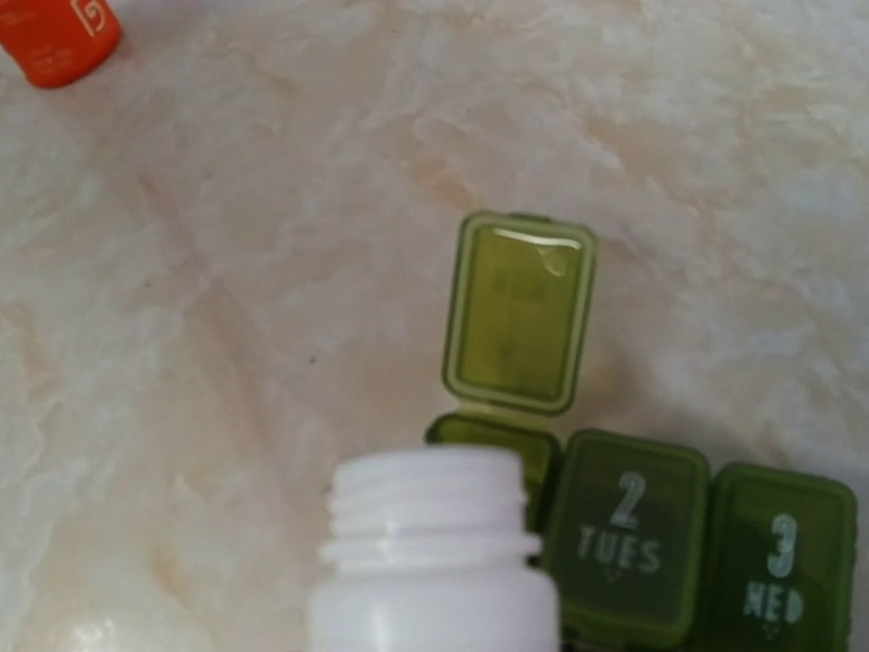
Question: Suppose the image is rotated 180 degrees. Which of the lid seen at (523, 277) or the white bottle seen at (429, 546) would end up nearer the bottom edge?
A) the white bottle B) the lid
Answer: B

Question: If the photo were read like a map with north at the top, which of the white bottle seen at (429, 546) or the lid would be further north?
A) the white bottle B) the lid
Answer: B

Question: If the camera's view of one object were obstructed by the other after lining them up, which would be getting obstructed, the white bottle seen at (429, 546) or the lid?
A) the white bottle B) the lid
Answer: B

